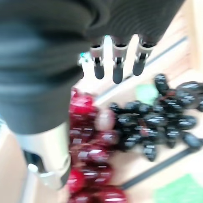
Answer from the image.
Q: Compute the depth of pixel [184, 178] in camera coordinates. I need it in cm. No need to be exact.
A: The depth is 16cm.
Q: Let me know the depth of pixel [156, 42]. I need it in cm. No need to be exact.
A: 11cm from the camera.
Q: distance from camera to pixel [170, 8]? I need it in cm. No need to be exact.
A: Pixel [170, 8] sits about 7cm away.
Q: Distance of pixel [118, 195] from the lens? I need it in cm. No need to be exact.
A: It's 15cm away.
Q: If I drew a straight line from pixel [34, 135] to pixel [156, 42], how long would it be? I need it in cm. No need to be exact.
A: Around 11cm, point to point.
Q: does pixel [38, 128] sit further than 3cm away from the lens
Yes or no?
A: Yes
